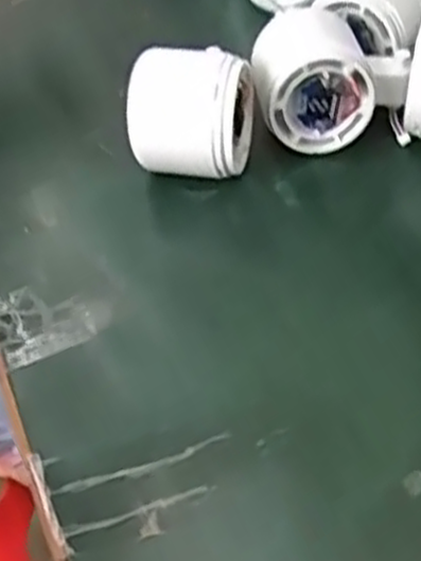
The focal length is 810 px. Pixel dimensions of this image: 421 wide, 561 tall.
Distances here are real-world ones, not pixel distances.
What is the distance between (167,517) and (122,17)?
1.362ft

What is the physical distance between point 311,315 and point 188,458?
0.375 feet

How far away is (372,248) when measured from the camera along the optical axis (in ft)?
1.38

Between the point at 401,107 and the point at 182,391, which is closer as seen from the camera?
the point at 182,391

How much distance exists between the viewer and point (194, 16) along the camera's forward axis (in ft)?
1.99

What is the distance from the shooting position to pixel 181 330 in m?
0.39

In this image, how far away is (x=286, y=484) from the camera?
0.29 meters

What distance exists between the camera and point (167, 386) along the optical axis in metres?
0.37

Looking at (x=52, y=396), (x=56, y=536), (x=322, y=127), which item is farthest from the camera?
(x=322, y=127)

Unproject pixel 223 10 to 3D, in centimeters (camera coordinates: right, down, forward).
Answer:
(1.0, -18.8, 60.1)

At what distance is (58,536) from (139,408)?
0.09 m

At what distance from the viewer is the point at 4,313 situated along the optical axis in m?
0.37

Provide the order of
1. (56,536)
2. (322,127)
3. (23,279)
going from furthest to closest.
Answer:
(322,127), (23,279), (56,536)

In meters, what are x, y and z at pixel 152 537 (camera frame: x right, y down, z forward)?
(-0.021, 0.092, 0.285)

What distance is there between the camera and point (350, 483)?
0.969 ft

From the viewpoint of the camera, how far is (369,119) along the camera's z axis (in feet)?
1.43

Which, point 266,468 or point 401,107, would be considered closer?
point 266,468

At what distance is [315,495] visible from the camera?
0.954 ft

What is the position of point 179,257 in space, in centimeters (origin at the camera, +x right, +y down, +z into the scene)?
(-1.5, -1.1, 40.9)

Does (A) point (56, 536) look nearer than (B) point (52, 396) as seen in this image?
Yes

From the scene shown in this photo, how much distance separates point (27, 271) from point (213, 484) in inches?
5.86

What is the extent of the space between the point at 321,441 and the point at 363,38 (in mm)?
247

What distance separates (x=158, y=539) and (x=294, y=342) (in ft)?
0.44
